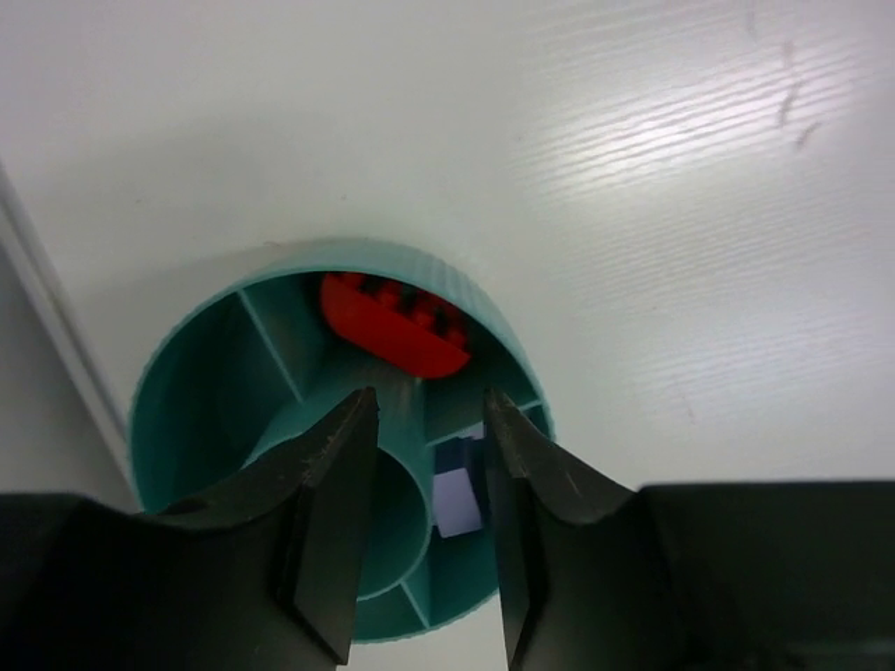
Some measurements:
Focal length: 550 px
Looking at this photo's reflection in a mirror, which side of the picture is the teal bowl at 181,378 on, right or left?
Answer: right
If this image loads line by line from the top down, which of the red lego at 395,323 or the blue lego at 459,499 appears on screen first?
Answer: the red lego
